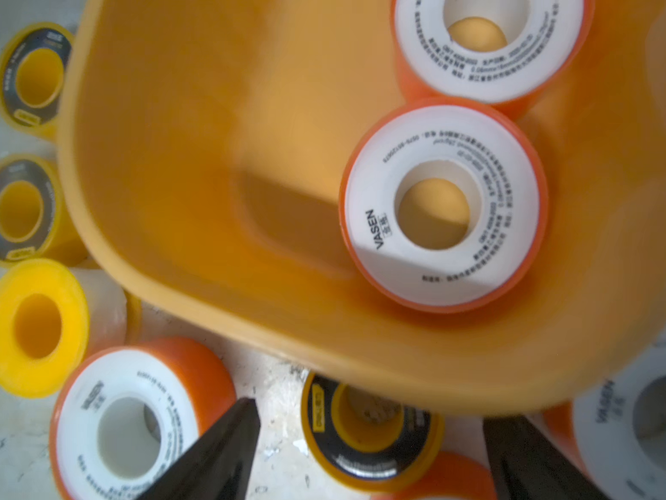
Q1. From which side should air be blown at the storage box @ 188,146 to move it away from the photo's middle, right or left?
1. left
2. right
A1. 2. right

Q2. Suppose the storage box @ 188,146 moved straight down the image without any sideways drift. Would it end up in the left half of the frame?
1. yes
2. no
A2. 1. yes

